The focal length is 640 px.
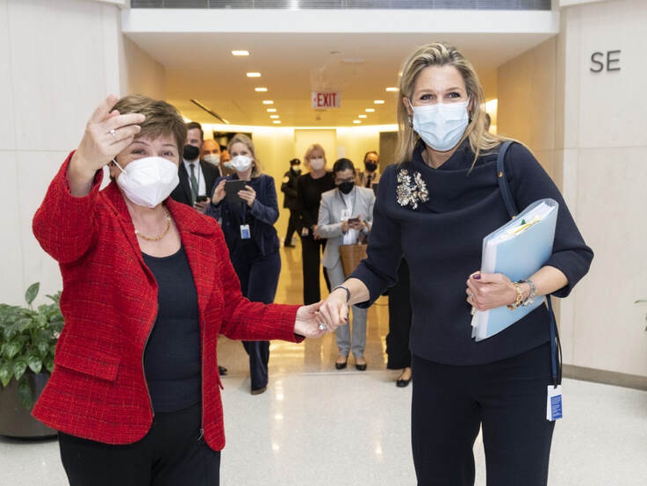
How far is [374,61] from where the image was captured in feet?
23.7

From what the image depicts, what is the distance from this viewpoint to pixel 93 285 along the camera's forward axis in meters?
1.62

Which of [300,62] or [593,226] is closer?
[593,226]

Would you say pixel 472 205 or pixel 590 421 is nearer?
pixel 472 205

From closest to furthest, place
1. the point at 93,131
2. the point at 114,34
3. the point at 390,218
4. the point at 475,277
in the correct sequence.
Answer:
the point at 93,131
the point at 475,277
the point at 390,218
the point at 114,34

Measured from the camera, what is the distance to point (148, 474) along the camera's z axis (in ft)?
5.66

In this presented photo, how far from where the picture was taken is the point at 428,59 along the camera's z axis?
1.98m

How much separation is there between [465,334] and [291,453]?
7.83 ft

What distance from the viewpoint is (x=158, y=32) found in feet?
18.4

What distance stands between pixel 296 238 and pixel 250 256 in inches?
539

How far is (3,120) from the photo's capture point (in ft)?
15.2

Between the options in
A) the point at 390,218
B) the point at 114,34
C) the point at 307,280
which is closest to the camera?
the point at 390,218

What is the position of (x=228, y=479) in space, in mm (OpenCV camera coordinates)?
(-536, 1333, 3582)

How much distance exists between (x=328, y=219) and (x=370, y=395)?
1.63 m

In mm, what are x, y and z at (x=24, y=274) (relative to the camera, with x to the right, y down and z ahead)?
(-2287, 242, 4812)

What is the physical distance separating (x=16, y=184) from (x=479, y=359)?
407 cm

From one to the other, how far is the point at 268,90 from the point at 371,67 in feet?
8.41

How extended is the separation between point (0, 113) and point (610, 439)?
4.81 m

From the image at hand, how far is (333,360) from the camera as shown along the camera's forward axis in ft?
19.7

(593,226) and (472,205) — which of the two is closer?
(472,205)

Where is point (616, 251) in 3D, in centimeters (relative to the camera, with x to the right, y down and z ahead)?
(244, 7, 535)

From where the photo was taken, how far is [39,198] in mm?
4884

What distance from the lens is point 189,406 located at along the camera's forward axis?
1.76 m
